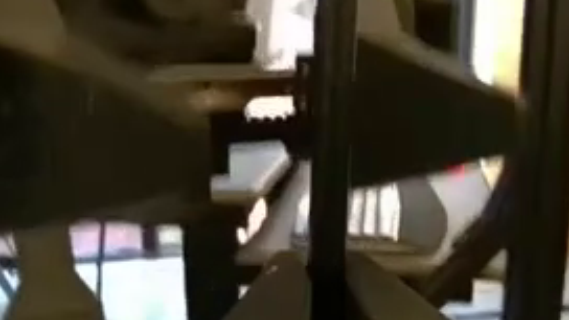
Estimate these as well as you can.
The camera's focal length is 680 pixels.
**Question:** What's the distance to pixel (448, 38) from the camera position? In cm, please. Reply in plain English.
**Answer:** About 21.6 cm from the camera.

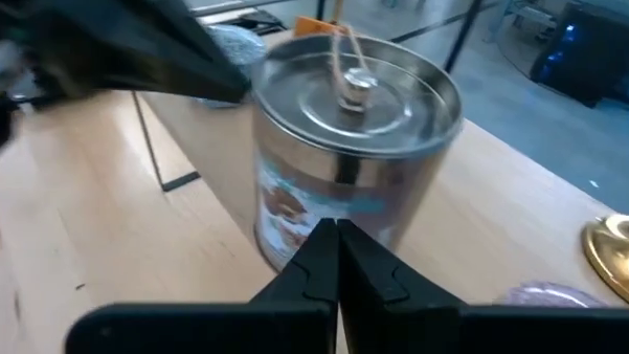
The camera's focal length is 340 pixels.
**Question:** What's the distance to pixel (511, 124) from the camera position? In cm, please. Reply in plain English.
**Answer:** About 203.3 cm from the camera.

